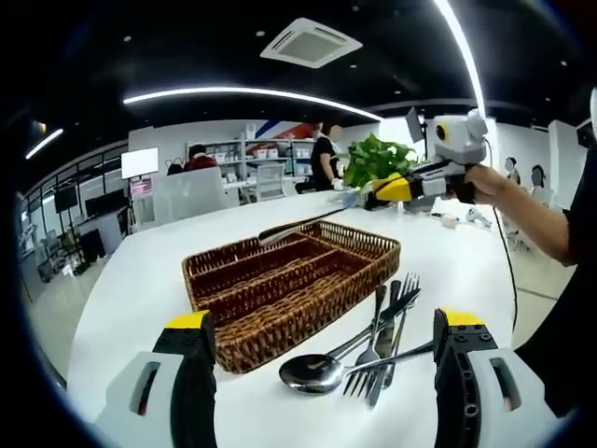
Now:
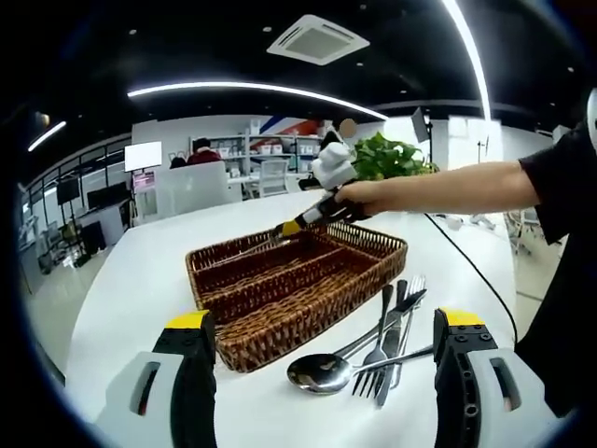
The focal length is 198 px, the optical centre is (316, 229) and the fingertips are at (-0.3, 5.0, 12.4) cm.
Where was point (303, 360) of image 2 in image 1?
[295, 361]
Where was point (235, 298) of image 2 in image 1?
[230, 301]
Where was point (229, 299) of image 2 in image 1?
[224, 302]
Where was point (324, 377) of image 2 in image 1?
[316, 377]
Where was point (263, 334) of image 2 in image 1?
[255, 336]
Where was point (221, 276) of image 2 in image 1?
[217, 281]
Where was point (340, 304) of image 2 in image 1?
[332, 306]
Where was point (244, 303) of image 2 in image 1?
[239, 306]
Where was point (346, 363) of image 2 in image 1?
[338, 363]
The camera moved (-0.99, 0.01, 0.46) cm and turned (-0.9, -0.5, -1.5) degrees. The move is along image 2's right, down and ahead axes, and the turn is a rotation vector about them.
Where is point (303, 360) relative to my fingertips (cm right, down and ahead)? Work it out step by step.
Same point in image 1: (295, 361)
Lens distortion: too large to triangulate
Estimated depth ~ 15.5 cm
Right of the camera ~ -1.1 cm
Down from the camera ~ 12.2 cm
From the fingertips = (right, down, depth) - fingertips = (-1.1, 12.2, 15.5) - (-0.3, 5.0, 12.4) = (-0.8, 7.2, 3.1) cm
If I closed now, would that point be between the fingertips? no
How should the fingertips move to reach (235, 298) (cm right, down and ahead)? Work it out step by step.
Same point in image 1: (230, 301)
Lens distortion: too large to triangulate
Estimated depth ~ 22.2 cm
Right of the camera ~ -10.0 cm
Down from the camera ~ 8.5 cm
From the fingertips = (right, down, depth) - fingertips = (-10.0, 8.5, 22.2) - (-0.3, 5.0, 12.4) = (-9.7, 3.5, 9.8) cm
If I closed now, would that point be between the fingertips? no
